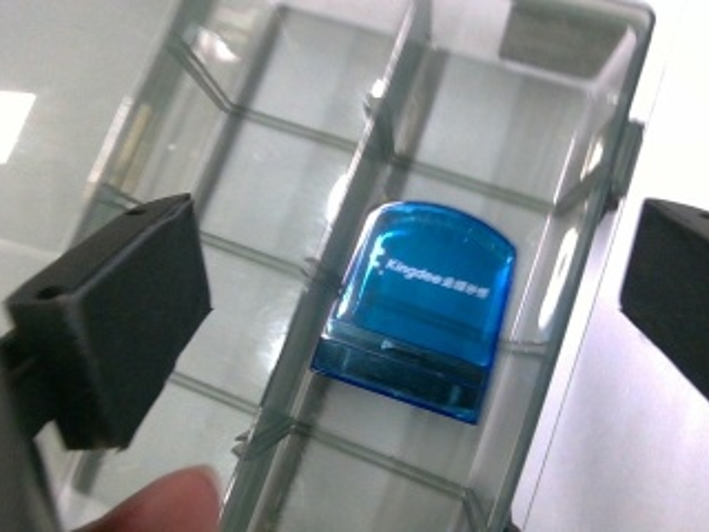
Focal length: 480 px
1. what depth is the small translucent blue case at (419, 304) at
About 5.6 inches.
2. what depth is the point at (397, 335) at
About 5.6 inches.
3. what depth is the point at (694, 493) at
About 5.5 inches.
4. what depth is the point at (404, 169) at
About 6.7 inches.
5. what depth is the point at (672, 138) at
About 6.3 inches.
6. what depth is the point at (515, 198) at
About 6.4 inches.
